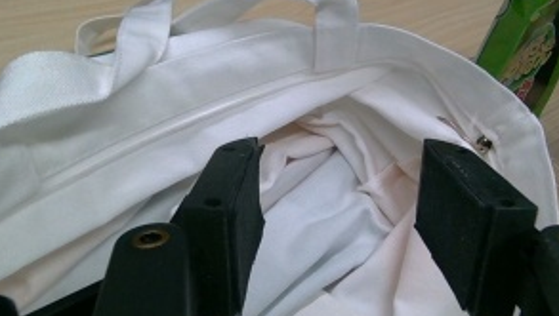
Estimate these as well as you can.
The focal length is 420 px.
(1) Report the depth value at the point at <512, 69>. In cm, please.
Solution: The depth is 25.9 cm.
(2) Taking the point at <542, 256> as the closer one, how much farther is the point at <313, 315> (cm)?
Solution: 13.9 cm behind.
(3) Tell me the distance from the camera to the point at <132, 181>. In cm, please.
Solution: Depth: 20.2 cm.
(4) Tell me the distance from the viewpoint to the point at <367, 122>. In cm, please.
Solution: 26.4 cm from the camera.
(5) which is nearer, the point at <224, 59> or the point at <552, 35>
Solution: The point at <224, 59> is nearer.
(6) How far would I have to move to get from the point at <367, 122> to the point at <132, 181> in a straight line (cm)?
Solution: 14.4 cm
